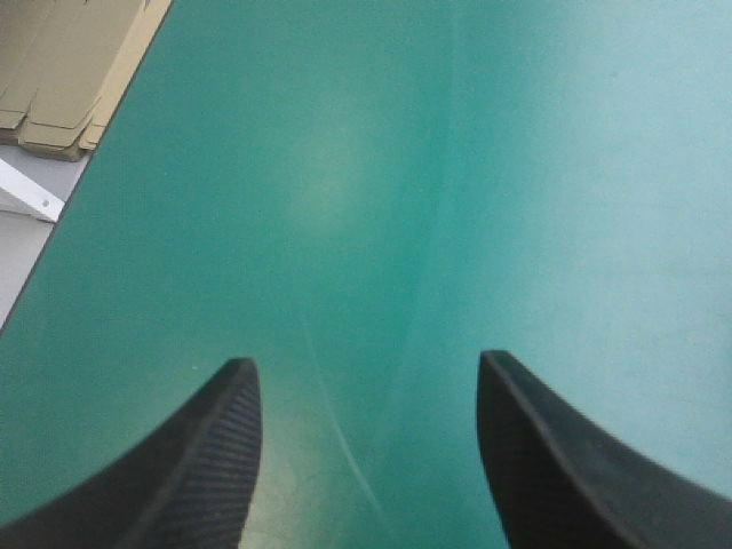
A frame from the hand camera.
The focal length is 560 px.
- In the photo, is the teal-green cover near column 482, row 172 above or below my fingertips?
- Above.
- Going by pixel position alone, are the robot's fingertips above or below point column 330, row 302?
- Below.
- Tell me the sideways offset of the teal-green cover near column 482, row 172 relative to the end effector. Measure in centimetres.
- 5.7 centimetres right.
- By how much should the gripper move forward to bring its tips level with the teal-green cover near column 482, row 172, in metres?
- Around 0.160 metres.
